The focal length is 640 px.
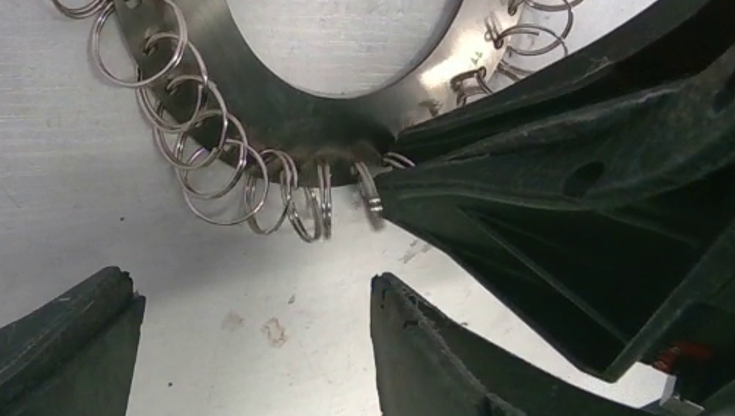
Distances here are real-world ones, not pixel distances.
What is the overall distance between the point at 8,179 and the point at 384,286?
0.09 meters

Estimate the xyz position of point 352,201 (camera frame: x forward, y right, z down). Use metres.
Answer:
(0.203, -0.006, -0.002)

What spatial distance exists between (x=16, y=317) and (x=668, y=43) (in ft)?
0.52

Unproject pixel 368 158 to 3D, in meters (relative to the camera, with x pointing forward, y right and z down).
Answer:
(0.200, -0.001, -0.015)

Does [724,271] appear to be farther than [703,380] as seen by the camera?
No

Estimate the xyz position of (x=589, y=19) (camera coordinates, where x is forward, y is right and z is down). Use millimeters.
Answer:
(246, 80, -69)

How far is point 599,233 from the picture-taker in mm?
147

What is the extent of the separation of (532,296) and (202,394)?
100 millimetres

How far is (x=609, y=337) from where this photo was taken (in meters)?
0.16

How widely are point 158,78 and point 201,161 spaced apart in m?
0.03

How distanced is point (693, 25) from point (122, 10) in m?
0.12

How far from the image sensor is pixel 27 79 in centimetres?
13.2

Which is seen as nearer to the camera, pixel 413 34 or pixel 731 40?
pixel 731 40

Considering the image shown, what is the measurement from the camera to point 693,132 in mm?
100

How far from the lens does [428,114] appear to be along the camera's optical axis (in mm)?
210

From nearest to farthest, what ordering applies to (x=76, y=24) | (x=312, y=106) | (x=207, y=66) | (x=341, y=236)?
(x=76, y=24) < (x=207, y=66) < (x=312, y=106) < (x=341, y=236)

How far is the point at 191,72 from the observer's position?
15.6 cm

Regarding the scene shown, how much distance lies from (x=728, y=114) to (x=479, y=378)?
0.05 meters

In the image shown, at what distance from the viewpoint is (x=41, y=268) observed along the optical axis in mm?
147

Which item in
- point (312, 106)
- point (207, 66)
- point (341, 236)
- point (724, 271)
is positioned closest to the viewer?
point (724, 271)

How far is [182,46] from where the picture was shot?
0.499 ft

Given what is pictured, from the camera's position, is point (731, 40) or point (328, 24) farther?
point (328, 24)

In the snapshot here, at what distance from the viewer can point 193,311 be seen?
178mm
